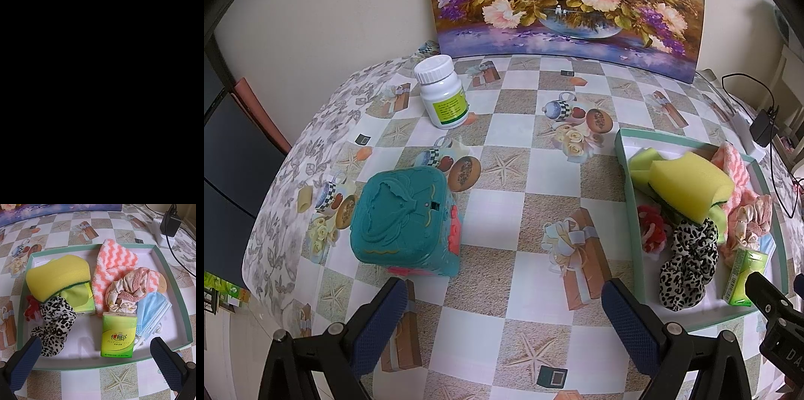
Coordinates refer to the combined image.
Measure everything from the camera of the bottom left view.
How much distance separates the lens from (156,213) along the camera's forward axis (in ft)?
1.355

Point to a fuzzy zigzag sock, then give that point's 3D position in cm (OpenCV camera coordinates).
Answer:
(113, 257), at (2.9, -8.0, 22.5)

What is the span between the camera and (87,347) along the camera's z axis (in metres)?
0.200

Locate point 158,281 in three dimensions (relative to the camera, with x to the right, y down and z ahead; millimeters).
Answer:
(108, -35, 213)

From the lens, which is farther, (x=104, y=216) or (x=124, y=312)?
(x=104, y=216)

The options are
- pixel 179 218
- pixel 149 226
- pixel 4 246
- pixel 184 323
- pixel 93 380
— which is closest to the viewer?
pixel 93 380

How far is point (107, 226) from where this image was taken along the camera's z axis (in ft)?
1.109

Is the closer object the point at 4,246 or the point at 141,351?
the point at 141,351

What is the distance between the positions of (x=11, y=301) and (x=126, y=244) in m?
0.283

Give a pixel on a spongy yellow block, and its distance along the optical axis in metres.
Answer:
[58, 274], 0.178 metres

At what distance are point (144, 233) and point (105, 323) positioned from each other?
0.313 m

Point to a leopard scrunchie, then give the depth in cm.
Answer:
(54,319), 18.2 cm

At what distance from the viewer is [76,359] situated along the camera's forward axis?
191 mm

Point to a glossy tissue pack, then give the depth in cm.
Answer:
(118, 336), 17.1 cm

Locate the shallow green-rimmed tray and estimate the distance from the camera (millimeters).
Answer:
(88, 340), 205 millimeters

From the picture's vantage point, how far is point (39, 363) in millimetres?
184

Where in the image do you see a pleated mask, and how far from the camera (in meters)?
[151, 310], 0.206 meters

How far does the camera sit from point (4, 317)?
217mm

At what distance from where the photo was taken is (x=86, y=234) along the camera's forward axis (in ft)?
1.046

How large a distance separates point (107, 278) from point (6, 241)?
1.251ft

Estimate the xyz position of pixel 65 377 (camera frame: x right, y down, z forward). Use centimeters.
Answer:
(-5.1, 12.1, 17.7)

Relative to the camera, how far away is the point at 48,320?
0.622ft

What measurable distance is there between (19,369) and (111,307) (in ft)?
0.510
